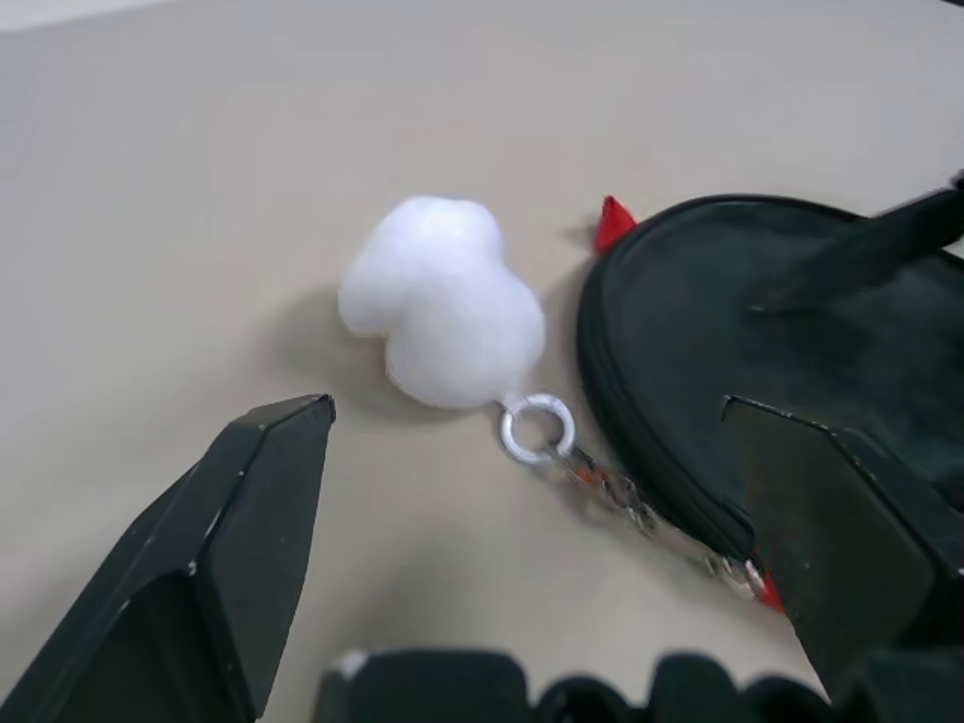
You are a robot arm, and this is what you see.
**Question:** Any idea how wide the white fluffy ball @ (440, 320) is?
**Answer:** approx. 4.4cm

**Question:** What's the end-to-end length of the white fluffy ball @ (440, 320)?
**Answer:** approx. 6.2cm

